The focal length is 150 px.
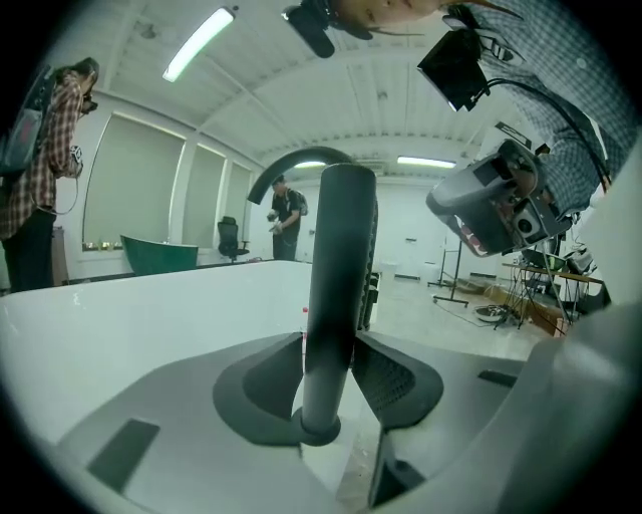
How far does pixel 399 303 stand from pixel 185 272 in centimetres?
267.4

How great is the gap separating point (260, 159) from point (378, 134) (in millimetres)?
2798

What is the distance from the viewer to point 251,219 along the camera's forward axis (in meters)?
3.56

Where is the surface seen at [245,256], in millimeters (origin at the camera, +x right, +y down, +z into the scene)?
(-2014, -1, 3543)

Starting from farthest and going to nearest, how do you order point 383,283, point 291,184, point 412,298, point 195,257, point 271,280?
point 291,184 → point 383,283 → point 412,298 → point 195,257 → point 271,280

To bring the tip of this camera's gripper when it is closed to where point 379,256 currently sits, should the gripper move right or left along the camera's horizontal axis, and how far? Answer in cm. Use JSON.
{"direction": "right", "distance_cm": 150.9}

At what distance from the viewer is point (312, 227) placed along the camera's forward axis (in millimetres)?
4453

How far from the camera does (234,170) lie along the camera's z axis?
296.2 centimetres

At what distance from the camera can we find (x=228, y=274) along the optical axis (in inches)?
25.26

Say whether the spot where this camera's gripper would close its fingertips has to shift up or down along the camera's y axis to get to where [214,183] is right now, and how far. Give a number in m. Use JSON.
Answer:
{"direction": "up", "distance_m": 1.618}

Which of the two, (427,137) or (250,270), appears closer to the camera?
(250,270)

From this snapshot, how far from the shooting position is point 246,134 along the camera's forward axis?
7.850 feet

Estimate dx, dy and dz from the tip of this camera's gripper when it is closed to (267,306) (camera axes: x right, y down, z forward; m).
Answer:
(-0.313, 0.210, 0.634)

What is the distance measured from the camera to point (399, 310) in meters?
2.06

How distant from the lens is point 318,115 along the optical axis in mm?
2040

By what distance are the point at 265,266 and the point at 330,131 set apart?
294.7 centimetres

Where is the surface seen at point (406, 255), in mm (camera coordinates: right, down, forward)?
(2252, -29, 3904)

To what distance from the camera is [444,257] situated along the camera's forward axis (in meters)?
3.32

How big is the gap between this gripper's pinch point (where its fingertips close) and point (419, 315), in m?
2.35

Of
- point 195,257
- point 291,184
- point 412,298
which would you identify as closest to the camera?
point 195,257

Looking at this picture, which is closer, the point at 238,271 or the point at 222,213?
the point at 238,271

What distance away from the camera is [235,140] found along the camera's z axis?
250.4 cm

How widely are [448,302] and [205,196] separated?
510.4 cm

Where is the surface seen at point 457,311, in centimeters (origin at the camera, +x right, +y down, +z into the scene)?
(207.1, 86.5, 184.4)

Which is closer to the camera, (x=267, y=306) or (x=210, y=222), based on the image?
(x=267, y=306)

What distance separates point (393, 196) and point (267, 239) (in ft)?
12.22

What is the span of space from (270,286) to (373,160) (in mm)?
3529
